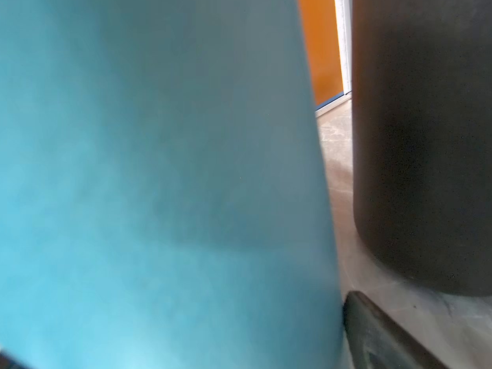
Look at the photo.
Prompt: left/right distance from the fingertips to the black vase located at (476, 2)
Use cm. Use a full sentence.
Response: The left/right displacement of the black vase located at (476, 2) relative to the tool tip is 8.7 centimeters right.

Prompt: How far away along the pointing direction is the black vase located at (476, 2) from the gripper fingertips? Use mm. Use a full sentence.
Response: The approach depth from the fingertips to the black vase located at (476, 2) is about 38 millimeters.

